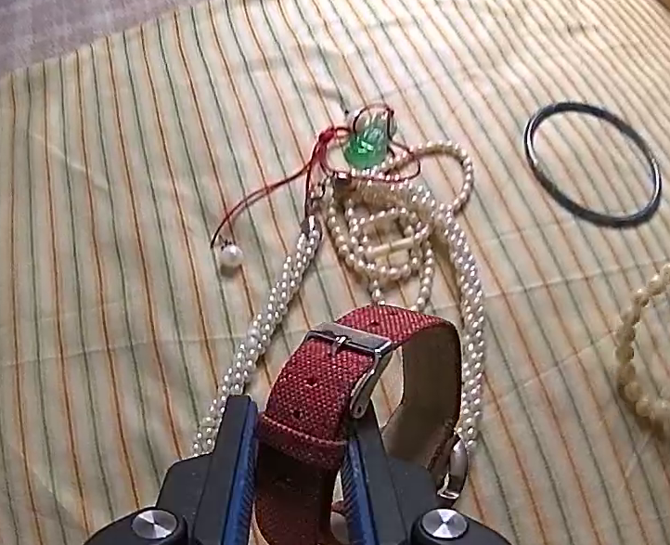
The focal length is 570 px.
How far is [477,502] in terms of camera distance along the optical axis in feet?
0.588

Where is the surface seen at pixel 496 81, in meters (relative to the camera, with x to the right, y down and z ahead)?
(0.081, -0.095, 0.267)

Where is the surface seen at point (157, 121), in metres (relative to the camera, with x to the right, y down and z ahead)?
(-0.081, -0.070, 0.248)

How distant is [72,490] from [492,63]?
0.890ft

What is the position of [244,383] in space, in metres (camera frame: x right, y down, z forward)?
(-0.031, 0.038, 0.191)

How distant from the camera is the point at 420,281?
21.6 cm

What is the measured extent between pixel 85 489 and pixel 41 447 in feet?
0.076

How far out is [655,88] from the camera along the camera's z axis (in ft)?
0.899

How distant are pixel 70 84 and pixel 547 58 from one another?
0.252 meters

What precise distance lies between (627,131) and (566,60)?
0.055 m

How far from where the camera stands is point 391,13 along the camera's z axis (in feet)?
0.947

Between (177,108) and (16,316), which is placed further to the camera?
(177,108)

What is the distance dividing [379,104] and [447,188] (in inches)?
2.01

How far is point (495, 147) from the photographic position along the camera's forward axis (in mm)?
247

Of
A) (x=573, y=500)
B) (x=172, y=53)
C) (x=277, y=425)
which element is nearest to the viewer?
(x=277, y=425)

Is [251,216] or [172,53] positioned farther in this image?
[172,53]

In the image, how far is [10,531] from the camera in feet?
0.534

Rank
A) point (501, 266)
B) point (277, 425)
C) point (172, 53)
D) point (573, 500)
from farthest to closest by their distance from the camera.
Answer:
point (172, 53)
point (501, 266)
point (573, 500)
point (277, 425)

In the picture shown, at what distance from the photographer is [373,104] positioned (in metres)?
0.252

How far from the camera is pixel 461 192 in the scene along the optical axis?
234mm

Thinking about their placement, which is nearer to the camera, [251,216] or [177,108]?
[251,216]

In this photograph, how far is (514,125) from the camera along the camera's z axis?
254 millimetres

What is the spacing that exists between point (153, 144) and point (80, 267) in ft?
0.219
